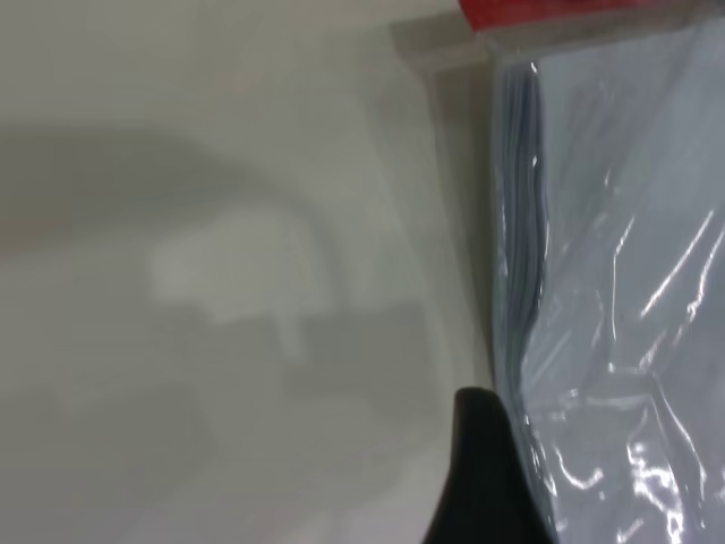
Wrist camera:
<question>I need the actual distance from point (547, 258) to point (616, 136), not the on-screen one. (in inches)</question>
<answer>2.0 inches</answer>
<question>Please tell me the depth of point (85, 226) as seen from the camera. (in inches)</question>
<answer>7.0 inches</answer>
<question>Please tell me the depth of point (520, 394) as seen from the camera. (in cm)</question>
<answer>23.2 centimeters</answer>
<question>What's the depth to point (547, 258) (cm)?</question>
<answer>23.1 centimeters</answer>
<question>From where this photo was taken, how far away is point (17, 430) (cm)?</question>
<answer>17.1 centimeters</answer>
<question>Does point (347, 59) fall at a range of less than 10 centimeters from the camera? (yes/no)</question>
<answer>no</answer>
